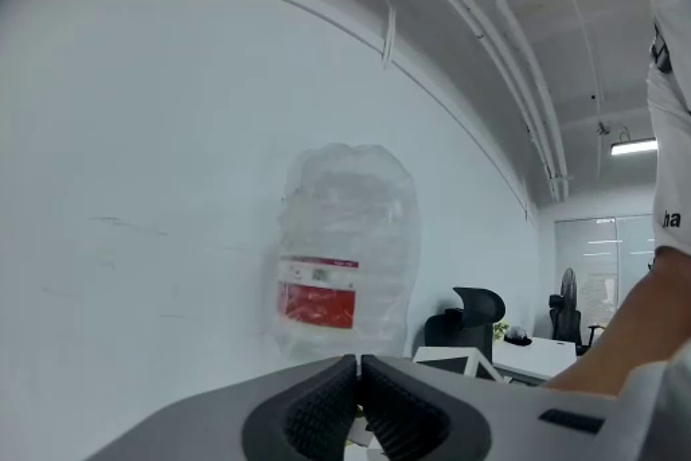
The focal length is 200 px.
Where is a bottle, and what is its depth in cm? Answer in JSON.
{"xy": [343, 270], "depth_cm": 26.8}
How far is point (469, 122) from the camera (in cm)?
113.3
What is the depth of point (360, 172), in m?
0.272
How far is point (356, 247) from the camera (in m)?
0.271
